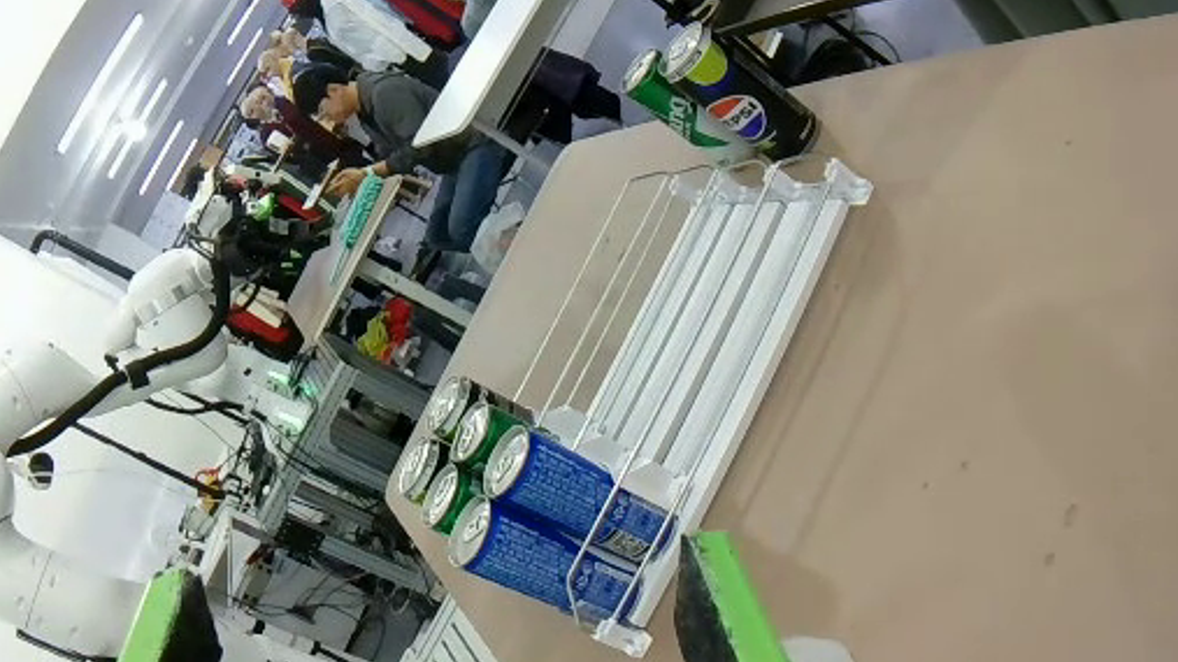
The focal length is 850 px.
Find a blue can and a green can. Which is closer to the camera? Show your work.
Blue can: at (528, 558), depth ≈ 54.0 cm
Green can: at (647, 84), depth ≈ 70.1 cm
Compare the depths: 54.0 < 70.1
Answer: blue can
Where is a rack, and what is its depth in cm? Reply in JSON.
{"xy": [672, 328], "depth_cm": 71.6}
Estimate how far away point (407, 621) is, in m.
3.127
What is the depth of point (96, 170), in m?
4.618
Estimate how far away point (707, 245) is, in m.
0.731
